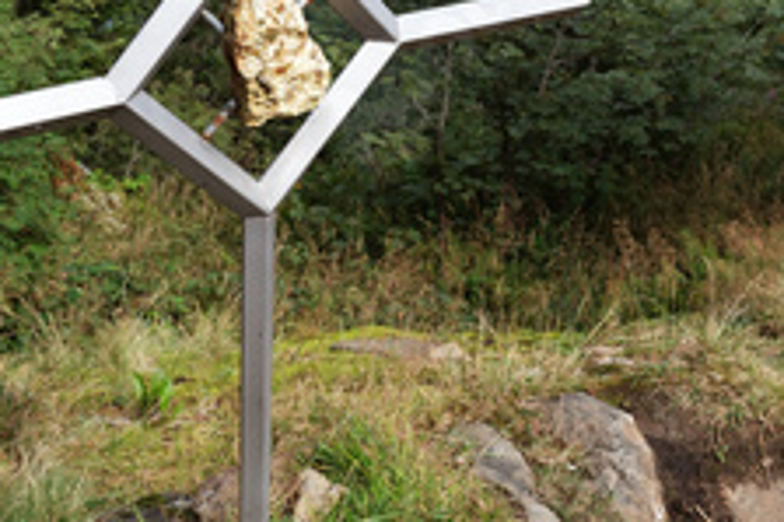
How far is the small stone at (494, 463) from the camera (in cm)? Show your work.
Endpoints: (464, 424), (530, 496)
True size ~ 32.5 cm
Size in pixels = sqrt((530 - 464)**2 + (496 - 424)**2) = 98 px
Focal length ~ 1020 px
Depth = focal length * true size / size in pixels = 1020 * 32.5 / 98 = 338.3 cm
